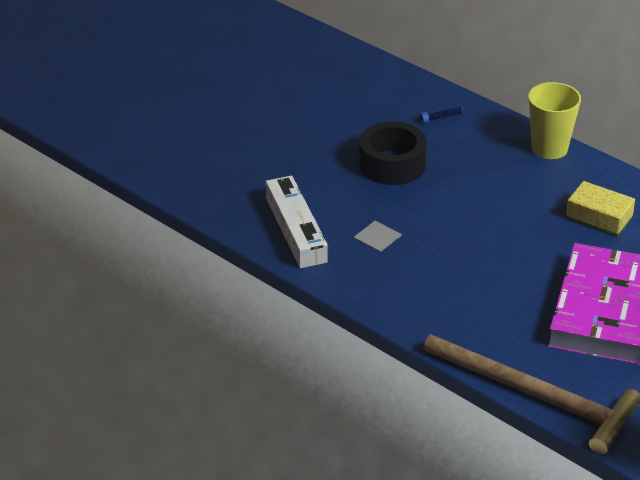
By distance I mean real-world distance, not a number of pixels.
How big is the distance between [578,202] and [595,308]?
0.238 meters

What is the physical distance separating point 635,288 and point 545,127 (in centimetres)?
36.9

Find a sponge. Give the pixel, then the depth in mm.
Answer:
(600, 209), 2570 mm

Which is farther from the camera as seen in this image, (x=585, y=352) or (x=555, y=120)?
(x=555, y=120)

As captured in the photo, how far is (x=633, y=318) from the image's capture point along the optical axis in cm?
238.6

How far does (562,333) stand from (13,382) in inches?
63.93

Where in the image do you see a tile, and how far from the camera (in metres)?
(377,236), 2.582 metres

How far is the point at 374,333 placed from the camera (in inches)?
95.28

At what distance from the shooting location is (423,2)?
10.863 feet

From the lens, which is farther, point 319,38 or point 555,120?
point 319,38

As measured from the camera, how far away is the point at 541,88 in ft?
8.934

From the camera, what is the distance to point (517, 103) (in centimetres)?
327.4

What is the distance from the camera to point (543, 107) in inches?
108.03

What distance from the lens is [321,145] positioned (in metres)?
2.769

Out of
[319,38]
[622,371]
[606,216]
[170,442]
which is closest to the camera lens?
[622,371]

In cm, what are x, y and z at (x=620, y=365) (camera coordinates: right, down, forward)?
(42.2, 17.6, 236.2)

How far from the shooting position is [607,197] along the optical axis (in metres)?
2.593

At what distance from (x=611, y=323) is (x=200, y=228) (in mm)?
652

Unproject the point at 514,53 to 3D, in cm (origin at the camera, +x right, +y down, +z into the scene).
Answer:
(37.1, -35.6, 321.3)
